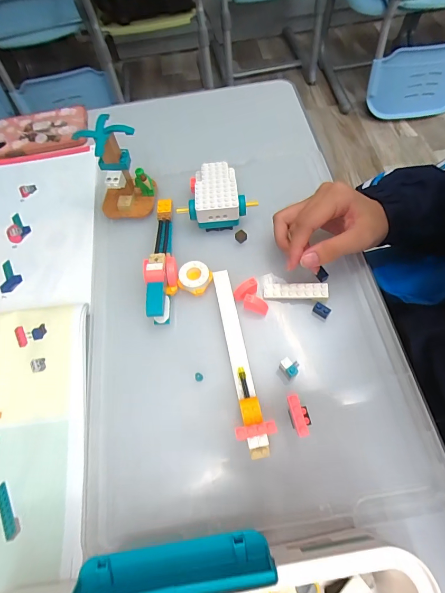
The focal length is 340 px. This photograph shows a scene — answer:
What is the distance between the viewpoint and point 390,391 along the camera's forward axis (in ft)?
1.004

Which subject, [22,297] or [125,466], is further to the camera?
[22,297]

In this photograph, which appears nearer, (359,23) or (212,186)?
(212,186)

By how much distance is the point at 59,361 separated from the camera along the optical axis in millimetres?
328

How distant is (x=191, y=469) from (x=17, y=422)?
16.6 centimetres

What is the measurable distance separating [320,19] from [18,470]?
164.6 centimetres

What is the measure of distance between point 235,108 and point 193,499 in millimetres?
527

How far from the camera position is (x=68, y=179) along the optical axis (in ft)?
1.489

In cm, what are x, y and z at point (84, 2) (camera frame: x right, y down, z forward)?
(-45.4, -96.8, 111.4)

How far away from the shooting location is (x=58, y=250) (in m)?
0.398

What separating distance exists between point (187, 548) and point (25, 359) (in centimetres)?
22.6

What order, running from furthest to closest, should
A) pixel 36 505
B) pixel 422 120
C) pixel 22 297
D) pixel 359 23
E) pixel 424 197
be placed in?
pixel 359 23 → pixel 422 120 → pixel 22 297 → pixel 424 197 → pixel 36 505

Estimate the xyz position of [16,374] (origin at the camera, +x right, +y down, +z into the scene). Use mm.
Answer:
(-198, 75, 325)

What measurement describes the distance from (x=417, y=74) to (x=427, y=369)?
136.2cm

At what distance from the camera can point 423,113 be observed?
1313mm

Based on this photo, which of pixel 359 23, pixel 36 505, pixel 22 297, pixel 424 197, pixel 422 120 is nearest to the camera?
pixel 36 505

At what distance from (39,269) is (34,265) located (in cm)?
1.1

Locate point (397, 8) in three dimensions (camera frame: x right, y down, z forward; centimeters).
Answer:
(56.5, -93.0, 109.0)

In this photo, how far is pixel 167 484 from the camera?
0.286 meters

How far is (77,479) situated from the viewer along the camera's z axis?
0.949 feet

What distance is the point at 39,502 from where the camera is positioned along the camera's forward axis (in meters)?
0.285

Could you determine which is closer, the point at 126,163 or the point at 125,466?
the point at 125,466

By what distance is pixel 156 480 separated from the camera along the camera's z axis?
11.33 inches
